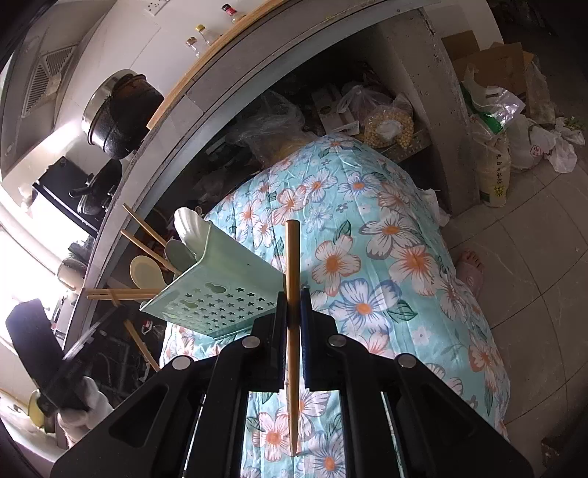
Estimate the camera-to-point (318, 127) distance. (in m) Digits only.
0.598

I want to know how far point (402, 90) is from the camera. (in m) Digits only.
0.422

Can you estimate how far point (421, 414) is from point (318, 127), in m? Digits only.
0.678

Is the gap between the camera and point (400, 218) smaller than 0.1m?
no

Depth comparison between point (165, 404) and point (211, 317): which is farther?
point (211, 317)

